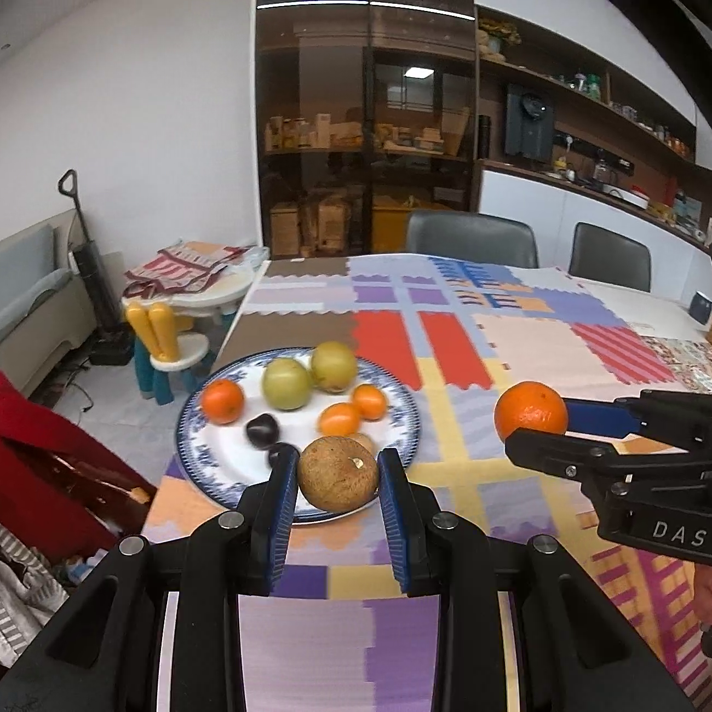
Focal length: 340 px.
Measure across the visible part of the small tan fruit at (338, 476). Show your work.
Physical span ≈ 2.7 cm
Endpoints: (338, 436), (338, 512)
Span in pixels = 512 - 436 = 76 px
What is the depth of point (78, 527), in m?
0.294
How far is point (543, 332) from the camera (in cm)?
44.9
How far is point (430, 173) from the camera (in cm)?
117.5
